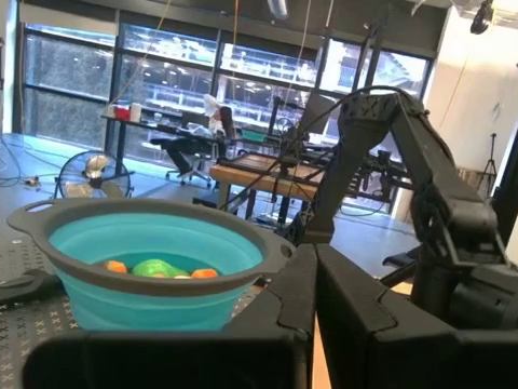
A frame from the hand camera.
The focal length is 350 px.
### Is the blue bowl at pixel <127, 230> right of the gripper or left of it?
I'd say left.

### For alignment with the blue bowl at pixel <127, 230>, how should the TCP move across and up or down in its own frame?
Go 184 mm left and 107 mm down.

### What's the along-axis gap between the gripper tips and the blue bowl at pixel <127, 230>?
That'd be 246 mm.

